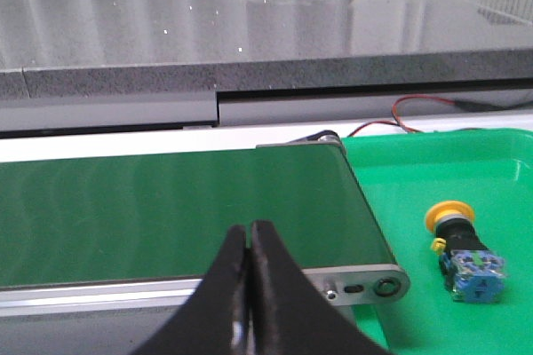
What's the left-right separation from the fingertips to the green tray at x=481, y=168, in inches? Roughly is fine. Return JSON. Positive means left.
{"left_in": -10}
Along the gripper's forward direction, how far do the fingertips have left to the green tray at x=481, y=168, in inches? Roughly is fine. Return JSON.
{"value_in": 13}
